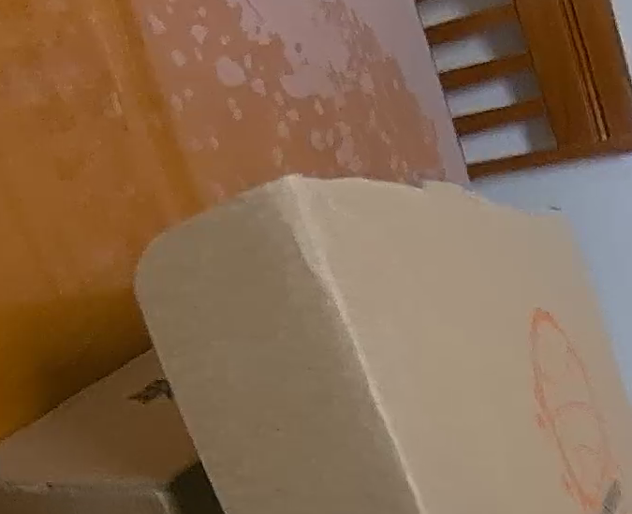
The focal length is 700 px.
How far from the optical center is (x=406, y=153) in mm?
482

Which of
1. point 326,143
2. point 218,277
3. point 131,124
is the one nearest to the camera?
point 218,277

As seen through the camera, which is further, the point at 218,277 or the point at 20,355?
the point at 20,355

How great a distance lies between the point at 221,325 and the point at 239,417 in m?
0.015

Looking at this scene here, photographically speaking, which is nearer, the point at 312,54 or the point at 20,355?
the point at 20,355

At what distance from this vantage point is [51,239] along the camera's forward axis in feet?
0.721

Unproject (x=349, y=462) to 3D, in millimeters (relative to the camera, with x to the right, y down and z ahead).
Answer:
(5, 32, 106)

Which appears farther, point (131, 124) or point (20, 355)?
point (131, 124)

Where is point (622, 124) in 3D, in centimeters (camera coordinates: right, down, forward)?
(49.0, -23.3, 105.7)

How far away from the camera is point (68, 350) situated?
21.8 centimetres

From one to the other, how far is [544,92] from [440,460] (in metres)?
1.081

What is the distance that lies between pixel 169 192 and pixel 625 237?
1074 mm

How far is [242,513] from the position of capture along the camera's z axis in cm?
11.2

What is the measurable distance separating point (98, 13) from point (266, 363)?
19.7cm

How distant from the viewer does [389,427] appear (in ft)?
0.342

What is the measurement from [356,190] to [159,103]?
0.174 m

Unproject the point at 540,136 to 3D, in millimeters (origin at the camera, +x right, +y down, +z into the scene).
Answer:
(376, -217, 1145)

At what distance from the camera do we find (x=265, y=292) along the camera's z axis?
0.108 meters

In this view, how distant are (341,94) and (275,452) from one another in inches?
12.94

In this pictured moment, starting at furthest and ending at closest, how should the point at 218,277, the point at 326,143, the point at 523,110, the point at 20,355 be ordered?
the point at 523,110, the point at 326,143, the point at 20,355, the point at 218,277

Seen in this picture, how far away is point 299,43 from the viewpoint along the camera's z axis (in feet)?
1.234

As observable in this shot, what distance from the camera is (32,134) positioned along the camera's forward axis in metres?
0.218

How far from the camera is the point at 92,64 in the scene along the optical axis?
246 millimetres
